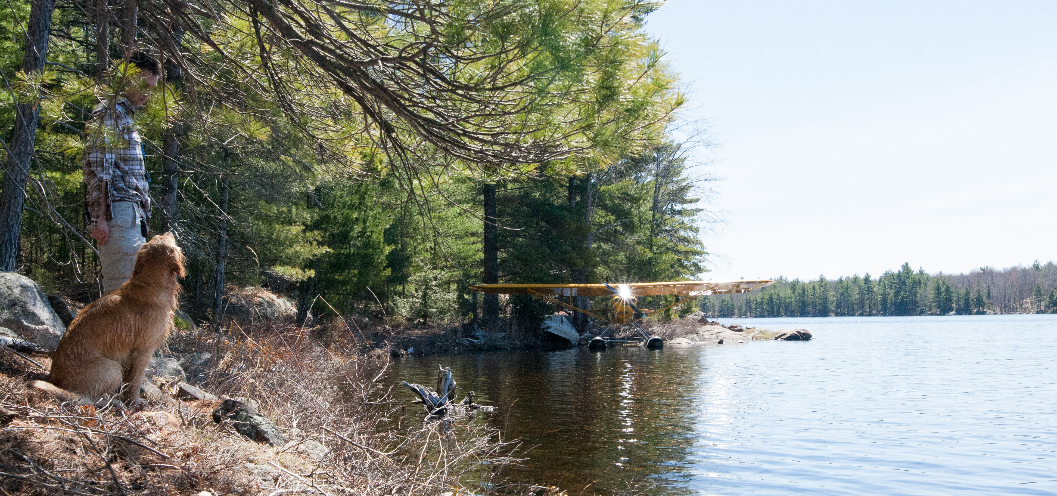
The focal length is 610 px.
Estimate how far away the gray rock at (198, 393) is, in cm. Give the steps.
Opposite edges: (177, 388), (218, 400)
Physical size: about 37.2 cm
Apparent size = sqrt((218 - 177)^2 + (400 - 388)^2) = 43 px
Depth = focal length * physical size / apparent size = 610 * 37.2 / 43 = 527.7 cm
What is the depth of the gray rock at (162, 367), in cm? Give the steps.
Opposite edges: (144, 371), (184, 373)
Physical size: about 38.0 cm
Apparent size = sqrt((184 - 144)^2 + (373 - 371)^2) = 40 px
Depth = focal length * physical size / apparent size = 610 * 38.0 / 40 = 579.5 cm
